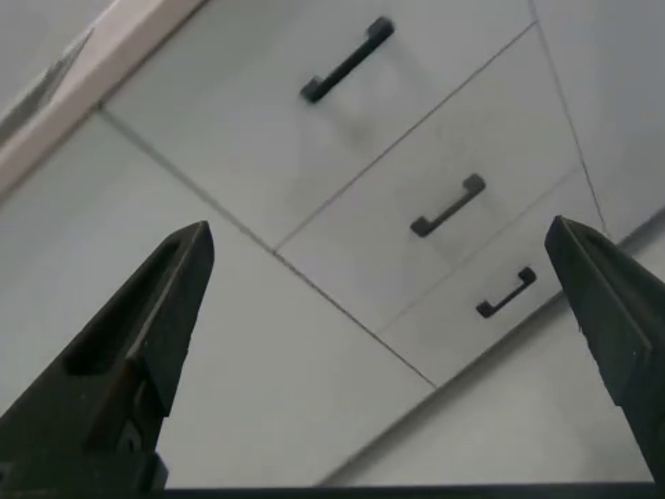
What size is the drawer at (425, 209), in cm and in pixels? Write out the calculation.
Actual span ≈ 36.5 cm
Edges: (329, 293), (557, 94)
Span in pixels = √((557 - 329)² + (293 - 94)²) = 303 px
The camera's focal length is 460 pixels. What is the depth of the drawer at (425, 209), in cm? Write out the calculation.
Distance from the camera = focal length × actual span / span in pixels = 460 × 36.5 / 303 = 55.4 cm
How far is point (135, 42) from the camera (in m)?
0.35
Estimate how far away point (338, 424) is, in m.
0.74
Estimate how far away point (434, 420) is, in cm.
86.2
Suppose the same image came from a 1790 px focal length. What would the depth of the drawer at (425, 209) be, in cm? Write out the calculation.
Distance from the camera = focal length × actual span / span in pixels = 1790 × 36.5 / 303 = 215.6 cm
